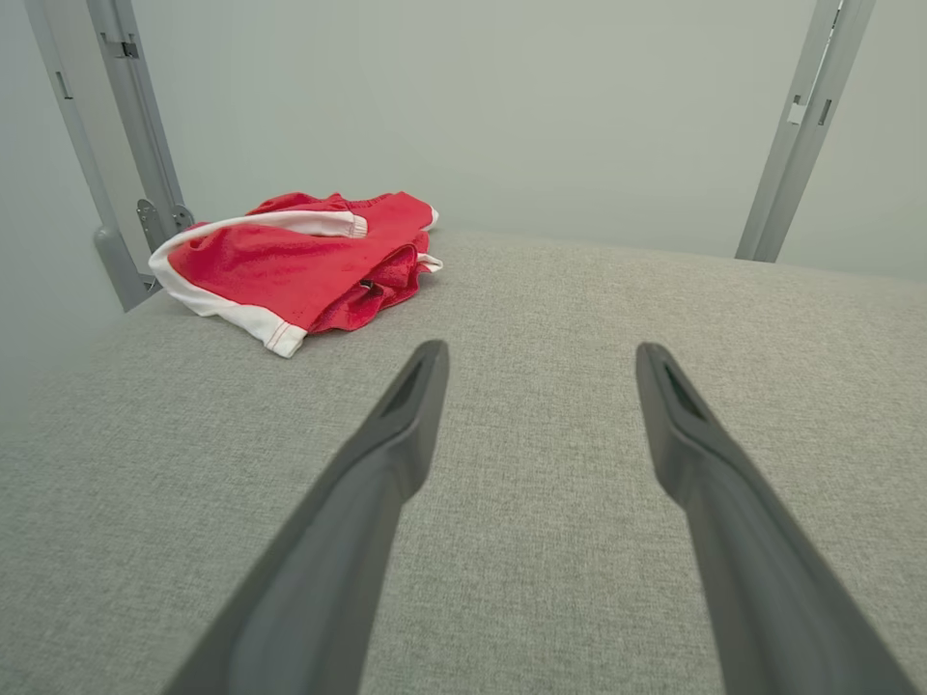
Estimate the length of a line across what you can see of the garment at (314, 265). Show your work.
Actual size ≈ 21.9 cm
Edge pixels: (191, 309), (432, 224)
Apparent size = sqrt((432 - 191)^2 + (309 - 224)^2) = 256 px
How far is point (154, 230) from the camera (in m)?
0.818
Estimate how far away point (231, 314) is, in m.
0.313
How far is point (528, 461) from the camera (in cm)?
23.3
